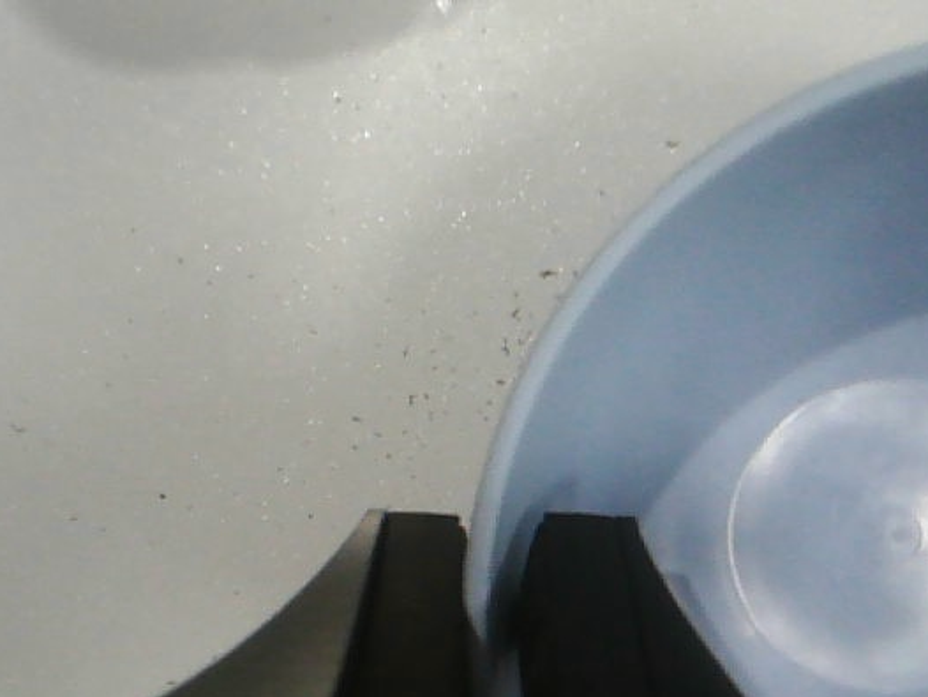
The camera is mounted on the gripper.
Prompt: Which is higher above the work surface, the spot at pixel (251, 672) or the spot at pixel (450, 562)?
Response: the spot at pixel (251, 672)

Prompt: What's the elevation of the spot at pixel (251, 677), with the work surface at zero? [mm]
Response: 86 mm

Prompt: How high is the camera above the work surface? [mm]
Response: 159 mm

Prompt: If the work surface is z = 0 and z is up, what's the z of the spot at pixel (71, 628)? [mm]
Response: 0 mm

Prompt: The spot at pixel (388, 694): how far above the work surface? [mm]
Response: 81 mm

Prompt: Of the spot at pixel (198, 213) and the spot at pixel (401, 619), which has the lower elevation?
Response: the spot at pixel (198, 213)

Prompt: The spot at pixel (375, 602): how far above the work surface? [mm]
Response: 67 mm

